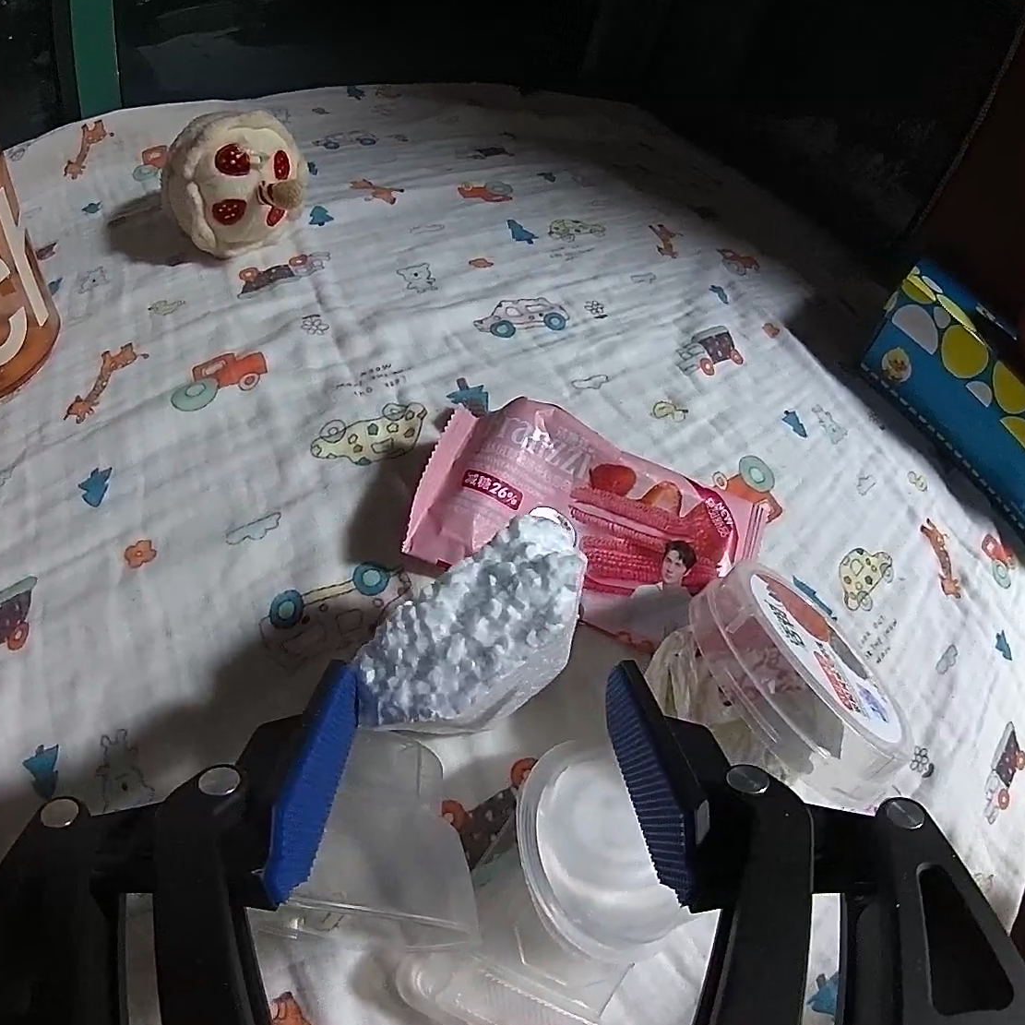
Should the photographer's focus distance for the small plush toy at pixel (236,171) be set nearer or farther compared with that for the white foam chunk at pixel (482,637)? farther
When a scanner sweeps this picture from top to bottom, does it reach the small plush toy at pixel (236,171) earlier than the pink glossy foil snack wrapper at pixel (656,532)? yes
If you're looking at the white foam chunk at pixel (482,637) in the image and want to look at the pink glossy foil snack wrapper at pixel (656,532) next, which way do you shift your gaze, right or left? right
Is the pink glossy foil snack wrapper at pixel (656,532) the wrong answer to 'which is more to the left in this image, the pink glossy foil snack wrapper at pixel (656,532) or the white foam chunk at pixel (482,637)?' yes
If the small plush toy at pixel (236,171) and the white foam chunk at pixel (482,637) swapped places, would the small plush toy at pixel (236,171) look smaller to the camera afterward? no
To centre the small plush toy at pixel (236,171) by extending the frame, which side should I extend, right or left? left
